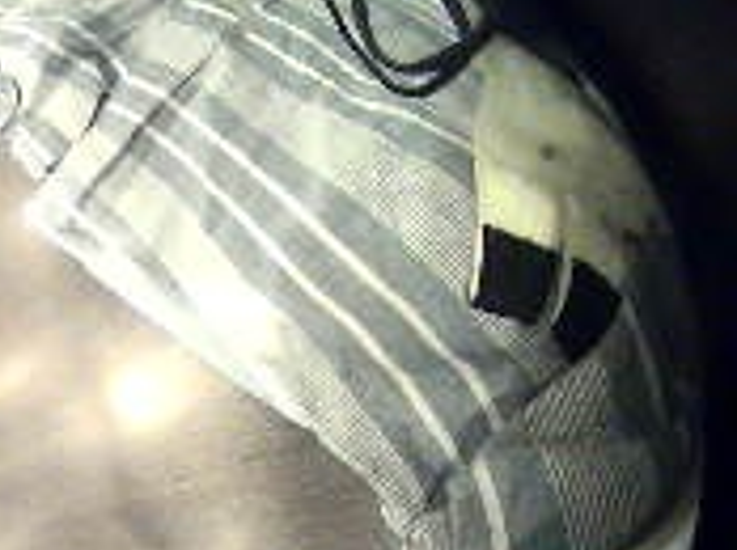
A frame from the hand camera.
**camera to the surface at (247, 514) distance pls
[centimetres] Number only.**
12.7

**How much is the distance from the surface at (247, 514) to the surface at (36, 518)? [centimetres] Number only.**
17.3

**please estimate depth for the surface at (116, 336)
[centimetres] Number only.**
11.1

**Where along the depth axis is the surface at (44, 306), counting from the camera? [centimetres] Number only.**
10.2

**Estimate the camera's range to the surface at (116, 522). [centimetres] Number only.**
10.7

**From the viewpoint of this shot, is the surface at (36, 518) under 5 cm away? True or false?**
false

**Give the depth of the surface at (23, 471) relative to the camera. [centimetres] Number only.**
8.8

